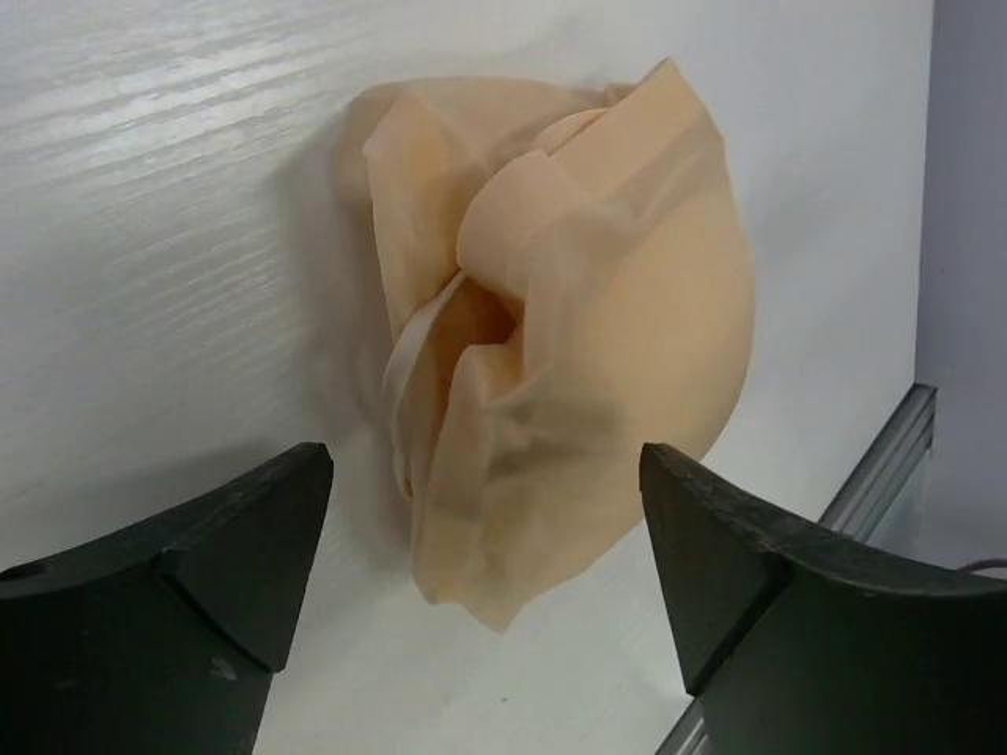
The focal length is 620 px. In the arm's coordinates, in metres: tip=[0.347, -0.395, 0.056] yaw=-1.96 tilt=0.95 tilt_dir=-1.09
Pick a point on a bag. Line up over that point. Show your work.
Bag: pixel (568, 276)
Going straight down, the gripper lands at: (483, 453)
Offset right in the image ~ 0.007 m
Offset up in the image ~ 0.043 m
Image right, in the arm's axes = (cos(yaw), sin(yaw)) = (cos(-1.96), sin(-1.96)) = (-0.379, -0.925)
Image up, in the arm's axes = (-sin(yaw), cos(yaw)) = (0.925, -0.379)
Move = offset right * image right + offset up * image up = 0.007 * (-0.379, -0.925) + 0.043 * (0.925, -0.379) = (0.037, -0.023) m
New position = tip + move = (0.347, -0.395) + (0.037, -0.023) = (0.384, -0.418) m
Distance to move = sqrt(0.037**2 + (-0.023)**2) = 0.044 m
Lined up already (within 0.02 m)? 0.044 >= 0.02, so no
